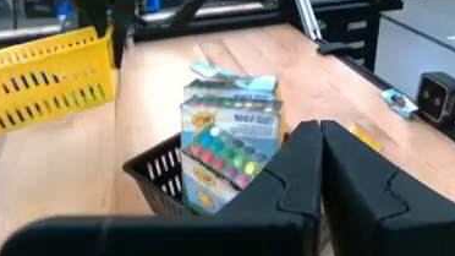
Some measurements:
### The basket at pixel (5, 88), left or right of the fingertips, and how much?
Left: 25.8cm

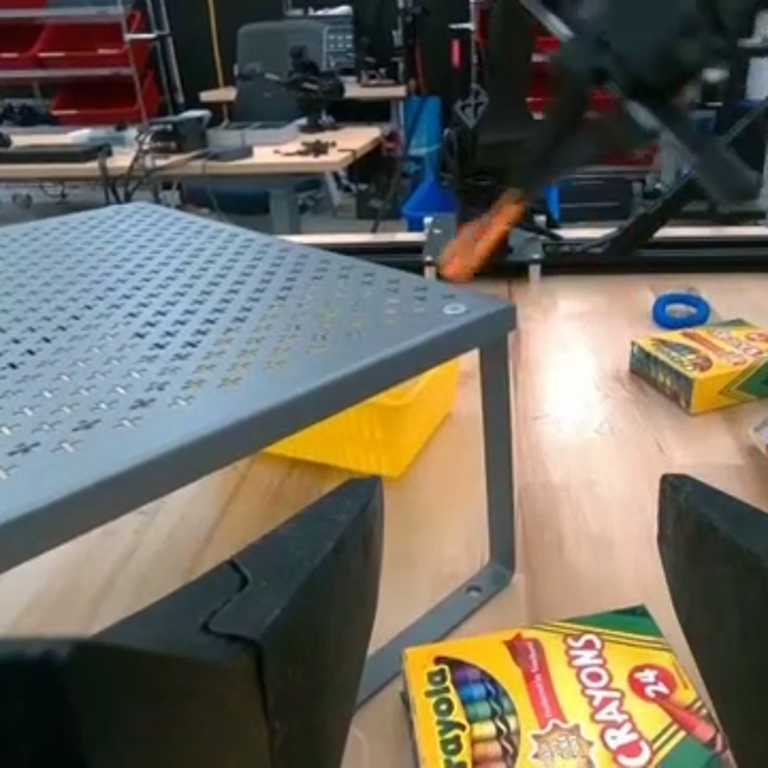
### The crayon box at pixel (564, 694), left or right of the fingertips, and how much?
Right: 2.5cm

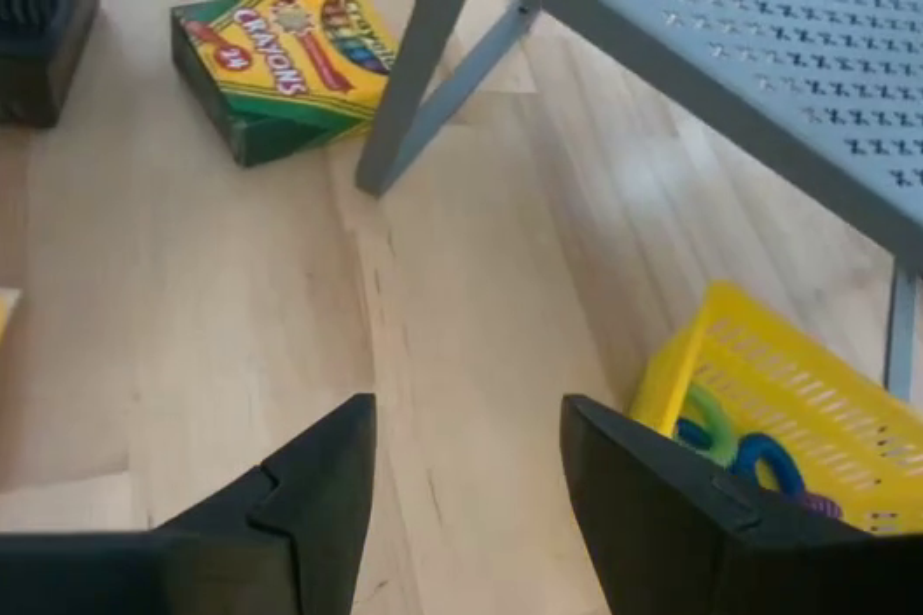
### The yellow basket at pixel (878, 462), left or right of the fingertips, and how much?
Right: 19.8cm

